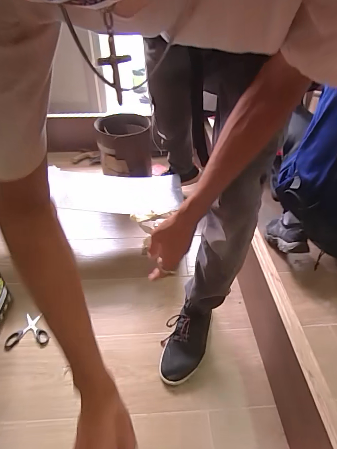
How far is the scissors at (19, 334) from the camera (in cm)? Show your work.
Edge pixels: (5, 340), (49, 340)
True size across the view ≈ 12.4 cm
Size in the image = 49 - 5 = 44 px
Focal length ≈ 300 px
Depth = focal length × true size / size in the image = 300 × 12.4 / 44 = 84.5 cm
